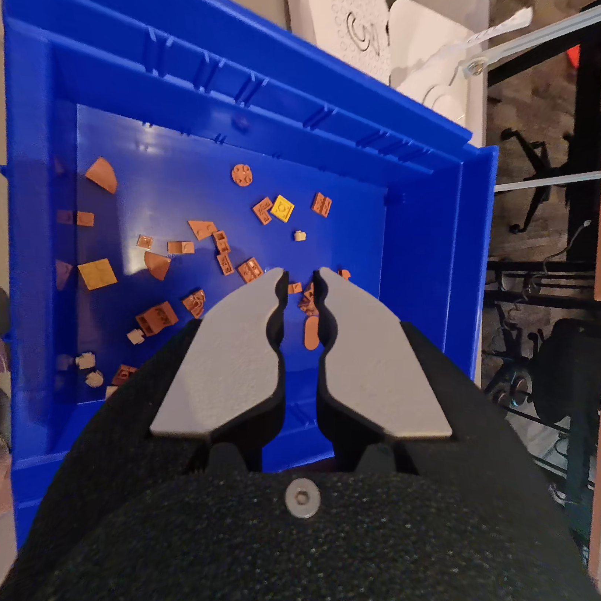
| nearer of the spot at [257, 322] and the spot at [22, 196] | spot at [257, 322] |
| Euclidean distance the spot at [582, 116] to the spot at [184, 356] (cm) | 179 |
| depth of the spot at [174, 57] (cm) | 14 |
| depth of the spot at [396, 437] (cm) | 6 |
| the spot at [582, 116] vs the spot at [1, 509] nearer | spot at [1, 509] |
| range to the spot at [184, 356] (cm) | 8 |
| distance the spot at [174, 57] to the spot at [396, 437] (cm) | 18 |
